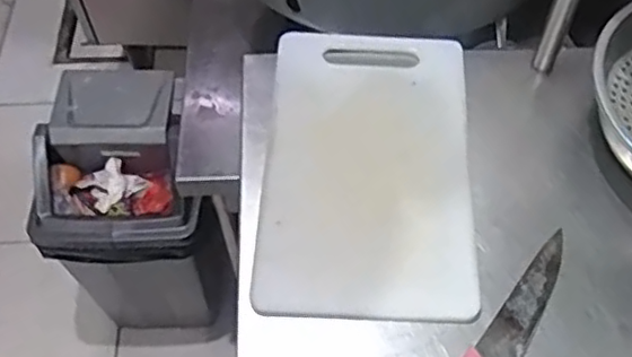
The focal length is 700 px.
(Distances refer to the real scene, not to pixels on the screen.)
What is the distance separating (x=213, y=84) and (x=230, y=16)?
0.14m

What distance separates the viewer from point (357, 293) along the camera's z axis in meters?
0.59

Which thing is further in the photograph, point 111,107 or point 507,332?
point 111,107

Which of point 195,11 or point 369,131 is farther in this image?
point 195,11

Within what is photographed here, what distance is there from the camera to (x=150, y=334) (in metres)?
1.43

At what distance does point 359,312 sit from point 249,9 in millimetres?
652

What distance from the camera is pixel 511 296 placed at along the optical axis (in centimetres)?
59.0

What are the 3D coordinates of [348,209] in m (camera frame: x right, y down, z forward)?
(0.030, 0.028, 0.630)

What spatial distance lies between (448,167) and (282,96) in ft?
0.61

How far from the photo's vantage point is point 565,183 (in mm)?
669

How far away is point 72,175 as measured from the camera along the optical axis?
1.15m

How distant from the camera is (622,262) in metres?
0.62

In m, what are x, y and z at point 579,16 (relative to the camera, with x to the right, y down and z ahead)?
(0.260, -0.160, 0.671)

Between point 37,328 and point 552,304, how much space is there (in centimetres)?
113.6

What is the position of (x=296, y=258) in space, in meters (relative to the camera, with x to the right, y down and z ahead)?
(-0.017, 0.070, 0.610)

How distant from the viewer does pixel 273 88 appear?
726mm

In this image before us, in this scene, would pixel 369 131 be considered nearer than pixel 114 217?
Yes

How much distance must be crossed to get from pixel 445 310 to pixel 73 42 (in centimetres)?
147.6

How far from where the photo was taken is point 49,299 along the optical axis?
1423mm

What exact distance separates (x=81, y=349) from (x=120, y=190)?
18.60 inches

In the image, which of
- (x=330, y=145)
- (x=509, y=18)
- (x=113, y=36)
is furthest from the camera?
(x=113, y=36)

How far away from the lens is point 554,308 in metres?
0.59

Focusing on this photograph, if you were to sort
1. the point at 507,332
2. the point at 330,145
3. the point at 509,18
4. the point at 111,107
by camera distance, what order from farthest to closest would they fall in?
1. the point at 111,107
2. the point at 509,18
3. the point at 330,145
4. the point at 507,332
